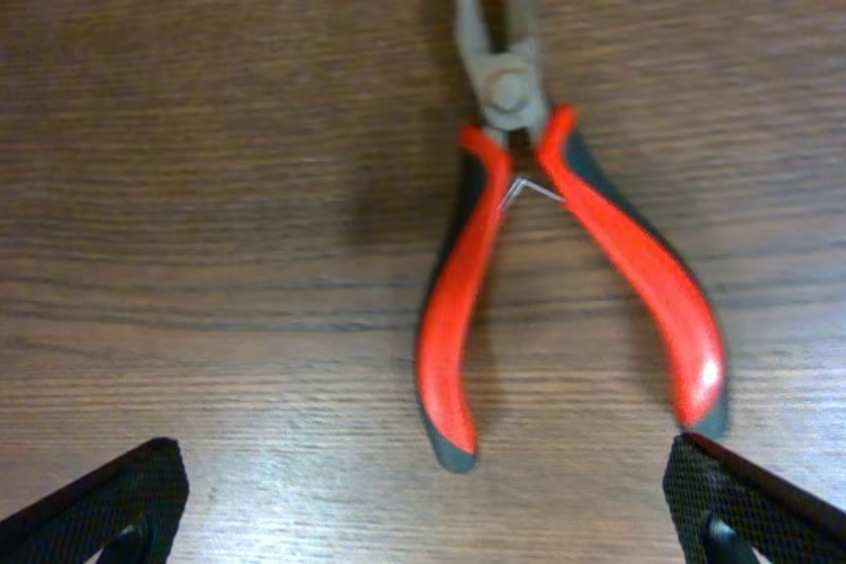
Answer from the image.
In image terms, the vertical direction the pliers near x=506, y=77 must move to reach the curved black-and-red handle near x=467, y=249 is down.
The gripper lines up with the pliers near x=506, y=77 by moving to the right.
